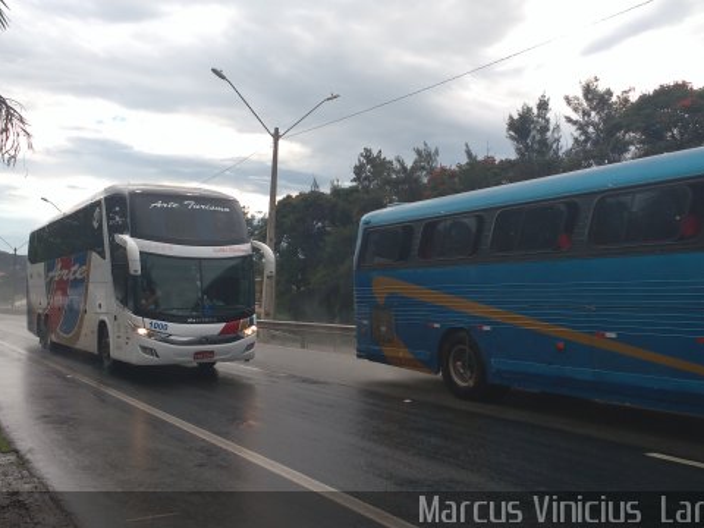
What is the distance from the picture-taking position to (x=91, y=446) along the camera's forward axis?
27.7 ft

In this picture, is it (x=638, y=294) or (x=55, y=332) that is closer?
(x=638, y=294)

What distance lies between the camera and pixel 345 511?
19.8ft

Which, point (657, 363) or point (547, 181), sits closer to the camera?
point (657, 363)

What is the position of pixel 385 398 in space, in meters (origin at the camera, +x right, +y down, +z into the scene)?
(0.50, 2.05, 12.09)

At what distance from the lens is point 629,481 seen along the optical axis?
684cm

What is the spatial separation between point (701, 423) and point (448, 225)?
14.5 ft

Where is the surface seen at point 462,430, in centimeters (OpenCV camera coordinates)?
(130, 195, 931)

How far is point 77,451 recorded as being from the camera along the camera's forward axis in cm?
824

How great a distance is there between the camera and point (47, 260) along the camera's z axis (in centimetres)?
2169

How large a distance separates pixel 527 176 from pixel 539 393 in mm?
22452

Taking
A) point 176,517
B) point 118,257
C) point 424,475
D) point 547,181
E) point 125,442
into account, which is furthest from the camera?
point 118,257

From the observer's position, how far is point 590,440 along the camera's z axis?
8.70 meters

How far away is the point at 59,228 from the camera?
20114 millimetres

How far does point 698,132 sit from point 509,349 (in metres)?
20.2

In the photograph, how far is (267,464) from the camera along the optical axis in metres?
7.56

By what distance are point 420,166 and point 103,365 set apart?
31667mm

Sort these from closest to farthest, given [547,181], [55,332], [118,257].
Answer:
1. [547,181]
2. [118,257]
3. [55,332]

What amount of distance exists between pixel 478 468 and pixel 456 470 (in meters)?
0.22

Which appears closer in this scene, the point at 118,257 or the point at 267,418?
the point at 267,418

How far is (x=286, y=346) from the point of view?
25013mm

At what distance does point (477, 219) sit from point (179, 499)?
21.5 ft

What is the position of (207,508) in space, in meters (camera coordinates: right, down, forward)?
(-1.12, 1.90, 6.12)
